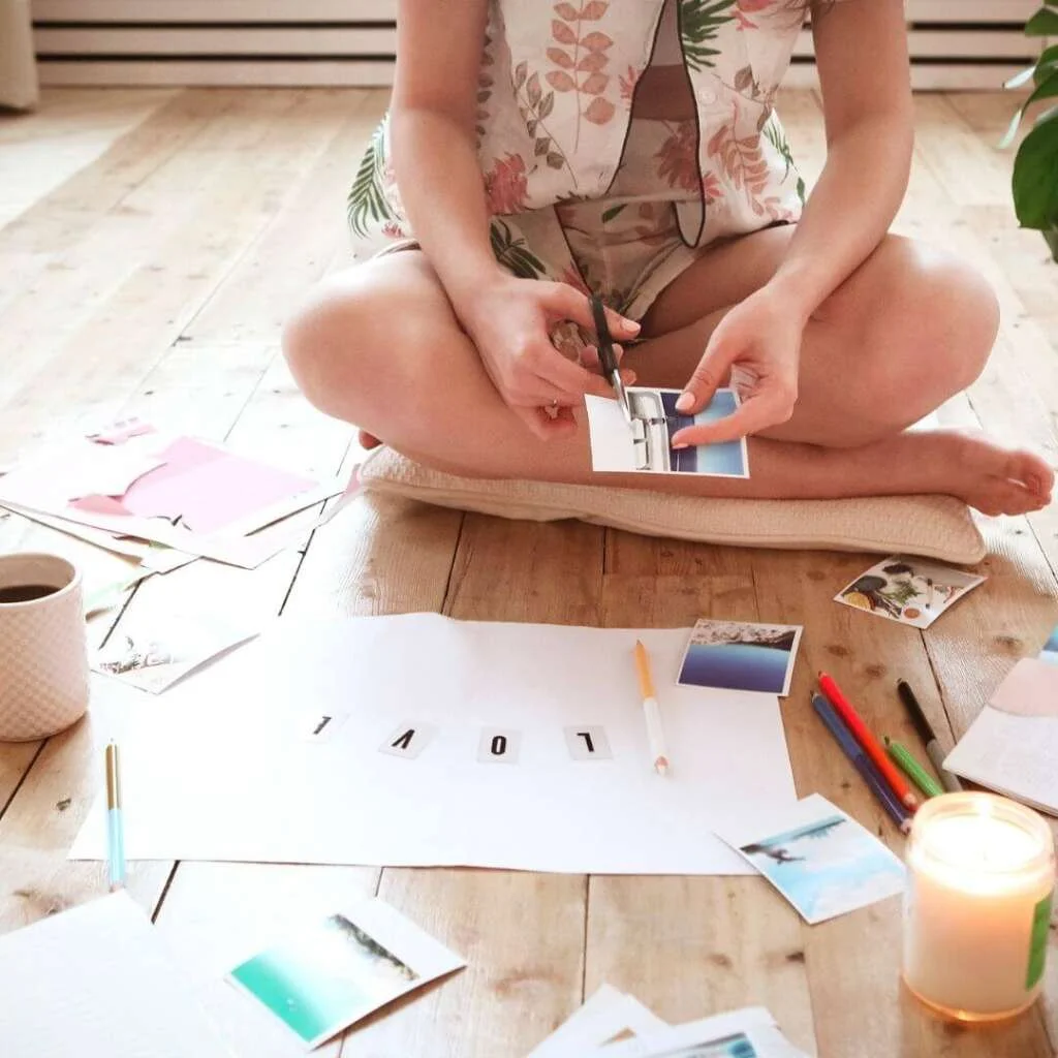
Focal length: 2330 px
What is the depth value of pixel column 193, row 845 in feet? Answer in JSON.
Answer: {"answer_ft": 4}
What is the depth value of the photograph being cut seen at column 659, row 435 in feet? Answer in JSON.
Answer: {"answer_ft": 5}
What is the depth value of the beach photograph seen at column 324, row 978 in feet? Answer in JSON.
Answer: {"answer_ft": 4}
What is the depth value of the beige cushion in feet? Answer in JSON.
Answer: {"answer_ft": 5}
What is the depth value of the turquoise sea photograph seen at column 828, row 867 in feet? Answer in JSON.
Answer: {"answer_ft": 4}
